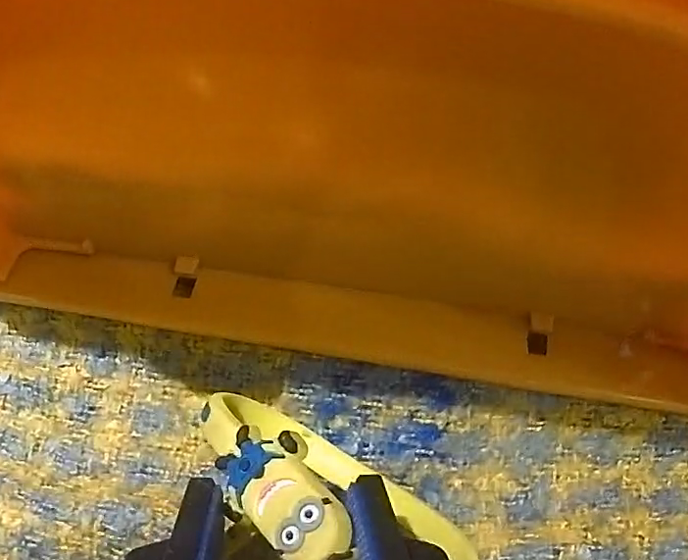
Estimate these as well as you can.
Question: Measure the straight-line distance from the surface at <61, 403> to the surface at <557, 510>. (in inches)
Answer: 4.9 inches

Question: Measure the straight-line distance from the surface at <262, 348> to the surface at <491, 300>. (in inches)
Answer: 2.2 inches

Question: Measure the straight-line distance from the surface at <132, 484> to the surface at <290, 399>. (in inches)
Answer: 1.7 inches

Question: If I'm looking through this camera, how far away is the surface at <262, 348> (inches)?
Answer: 5.8 inches

Question: Which is closer: the surface at <557, 510>, the surface at <248, 352>?
Answer: the surface at <557, 510>

